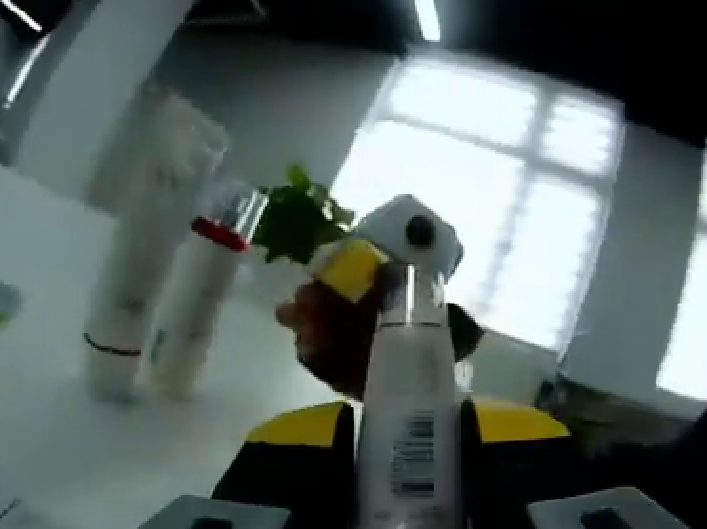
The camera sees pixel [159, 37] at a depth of 98 in.
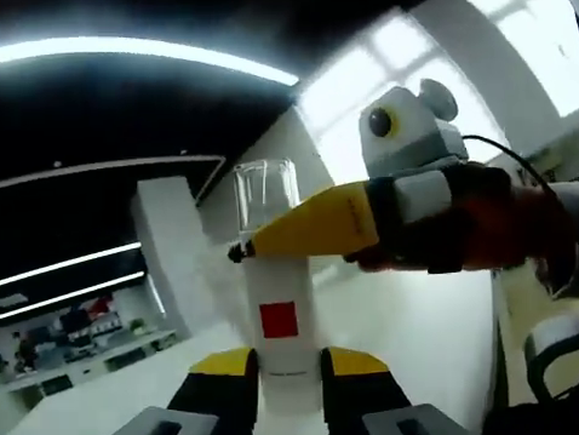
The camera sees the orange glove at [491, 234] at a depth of 6 in.
